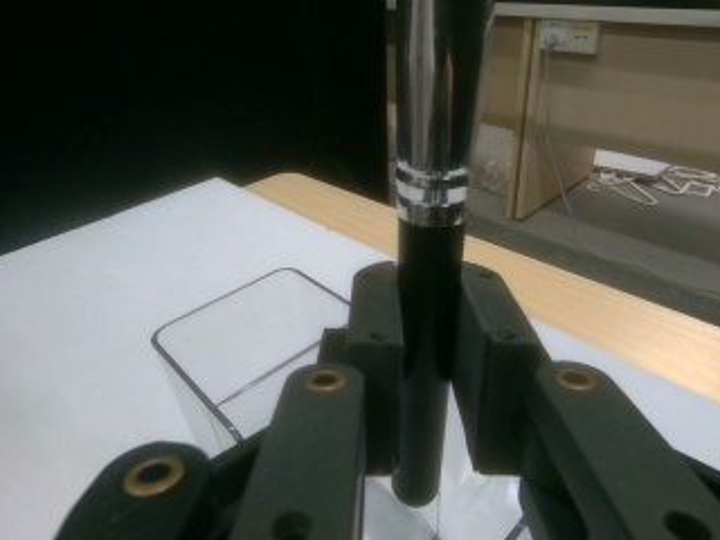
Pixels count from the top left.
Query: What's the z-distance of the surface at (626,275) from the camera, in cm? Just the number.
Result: 152.3
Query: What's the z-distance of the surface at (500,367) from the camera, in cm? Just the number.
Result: 6.9
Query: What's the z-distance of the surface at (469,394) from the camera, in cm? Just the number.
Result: 7.8
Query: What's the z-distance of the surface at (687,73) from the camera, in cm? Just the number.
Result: 124.1
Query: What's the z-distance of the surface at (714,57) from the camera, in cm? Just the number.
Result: 118.8
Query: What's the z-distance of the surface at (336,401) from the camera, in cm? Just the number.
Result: 6.3
